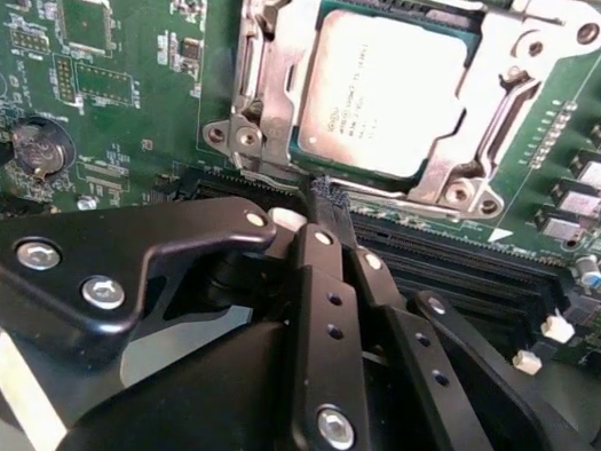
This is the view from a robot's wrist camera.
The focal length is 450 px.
Q: Does the surface at (142,219) appear deeper in the image than the cpu cover near (468,134)? (yes/no)
A: no
Q: Say the depth of the surface at (524,5). Report lengths in mm.
A: about 115 millimetres
Q: For the green motherboard near (115,77) and the surface at (365,343), which is farther from the camera?
A: the green motherboard near (115,77)
